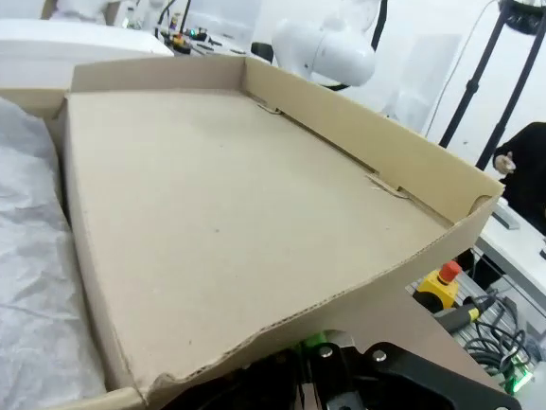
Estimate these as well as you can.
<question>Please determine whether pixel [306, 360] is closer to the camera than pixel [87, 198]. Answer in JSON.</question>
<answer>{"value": true}</answer>
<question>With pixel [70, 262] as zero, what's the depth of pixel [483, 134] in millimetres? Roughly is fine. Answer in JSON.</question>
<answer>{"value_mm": 1960}</answer>
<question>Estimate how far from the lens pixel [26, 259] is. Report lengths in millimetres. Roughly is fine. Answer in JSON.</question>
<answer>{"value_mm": 159}</answer>
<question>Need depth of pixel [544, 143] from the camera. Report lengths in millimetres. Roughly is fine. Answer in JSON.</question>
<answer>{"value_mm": 1285}</answer>
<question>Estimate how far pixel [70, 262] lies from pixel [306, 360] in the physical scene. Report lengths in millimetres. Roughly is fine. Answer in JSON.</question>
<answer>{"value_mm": 173}</answer>
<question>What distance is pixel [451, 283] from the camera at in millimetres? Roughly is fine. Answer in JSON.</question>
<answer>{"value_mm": 637}</answer>
